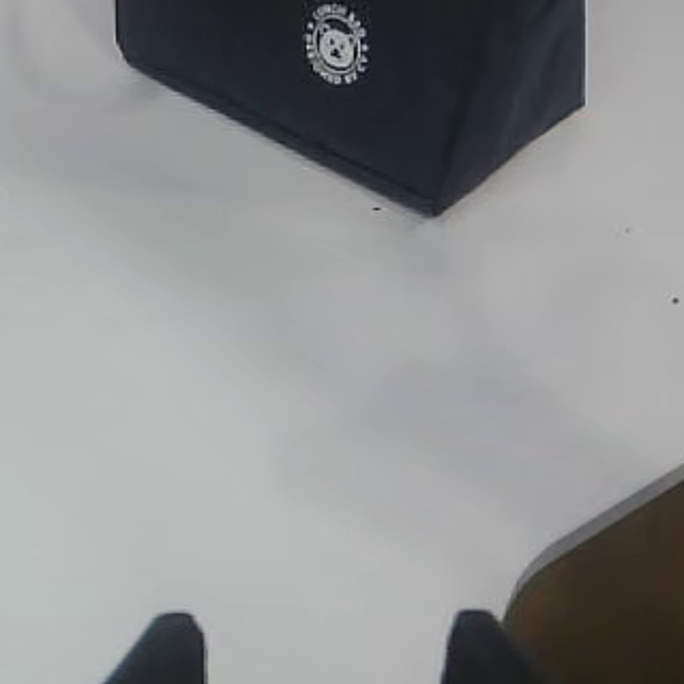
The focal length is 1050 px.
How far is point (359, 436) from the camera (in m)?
0.423
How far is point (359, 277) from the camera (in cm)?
47.5
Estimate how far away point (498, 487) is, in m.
0.407
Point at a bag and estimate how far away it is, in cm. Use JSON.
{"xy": [404, 56], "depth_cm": 44.4}
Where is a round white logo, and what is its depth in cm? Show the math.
Location: (337, 37)
Edge pixels: (337, 5), (337, 84)
Size in pixels = 84 − 5 = 79 px
Actual size ≈ 3.4 cm
Distance from the camera = focal length × actual size ÷ size in pixels = 1050 × 3.4 ÷ 79 = 45.2 cm
